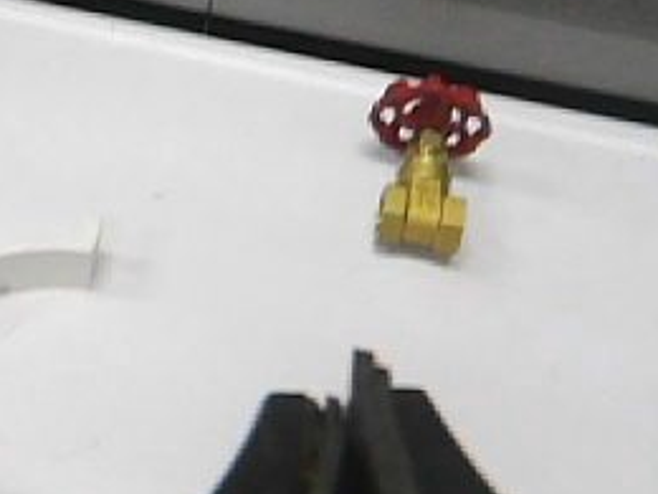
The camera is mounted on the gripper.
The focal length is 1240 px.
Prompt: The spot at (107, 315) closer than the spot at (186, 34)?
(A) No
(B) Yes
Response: B

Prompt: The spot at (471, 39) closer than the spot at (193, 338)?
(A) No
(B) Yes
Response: A

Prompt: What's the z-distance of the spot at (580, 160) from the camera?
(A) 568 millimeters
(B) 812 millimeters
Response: A

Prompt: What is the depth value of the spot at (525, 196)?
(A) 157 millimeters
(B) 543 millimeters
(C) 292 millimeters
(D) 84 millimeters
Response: B

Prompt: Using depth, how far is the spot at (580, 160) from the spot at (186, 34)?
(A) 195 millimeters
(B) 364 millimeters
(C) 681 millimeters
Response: A

